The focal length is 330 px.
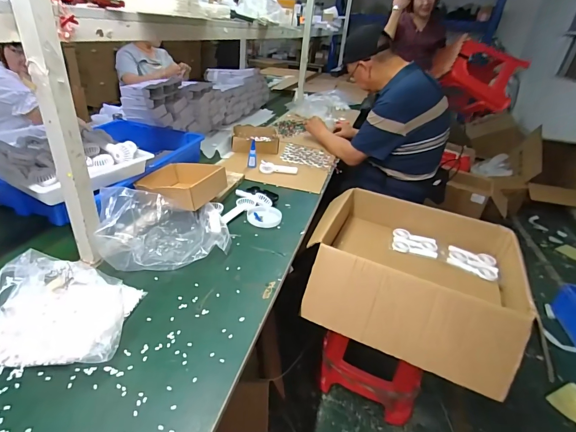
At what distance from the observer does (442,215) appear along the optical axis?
1.33m

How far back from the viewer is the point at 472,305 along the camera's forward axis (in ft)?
2.77

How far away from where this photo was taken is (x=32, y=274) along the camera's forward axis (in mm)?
501

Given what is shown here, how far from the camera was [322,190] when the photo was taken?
1.22 meters

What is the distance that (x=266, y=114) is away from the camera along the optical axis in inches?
85.74

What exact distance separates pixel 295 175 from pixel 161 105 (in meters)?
0.63

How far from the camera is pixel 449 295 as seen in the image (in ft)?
2.83

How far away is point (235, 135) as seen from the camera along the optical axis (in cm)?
149.3

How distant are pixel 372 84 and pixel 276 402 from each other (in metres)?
1.34

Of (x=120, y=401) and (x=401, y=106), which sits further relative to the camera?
(x=401, y=106)

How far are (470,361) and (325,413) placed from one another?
26.38 inches

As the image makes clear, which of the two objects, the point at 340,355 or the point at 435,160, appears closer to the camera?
the point at 340,355

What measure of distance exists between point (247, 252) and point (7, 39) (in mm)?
608

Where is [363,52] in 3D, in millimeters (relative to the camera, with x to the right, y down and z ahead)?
(311, -681, 1422)

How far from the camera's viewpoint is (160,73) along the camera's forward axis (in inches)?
89.83

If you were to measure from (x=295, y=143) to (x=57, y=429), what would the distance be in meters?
1.43

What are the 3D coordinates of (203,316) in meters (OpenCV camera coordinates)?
(-0.165, 0.196, 0.643)

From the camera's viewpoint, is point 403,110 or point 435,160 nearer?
point 403,110

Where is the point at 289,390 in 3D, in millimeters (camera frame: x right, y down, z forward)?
(4, 662, 1278)

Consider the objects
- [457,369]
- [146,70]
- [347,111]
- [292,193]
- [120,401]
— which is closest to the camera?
[120,401]

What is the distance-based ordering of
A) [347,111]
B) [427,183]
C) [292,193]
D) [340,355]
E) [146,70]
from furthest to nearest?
[347,111], [146,70], [427,183], [340,355], [292,193]

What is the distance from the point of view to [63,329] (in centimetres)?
54.5

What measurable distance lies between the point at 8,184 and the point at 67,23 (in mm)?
481
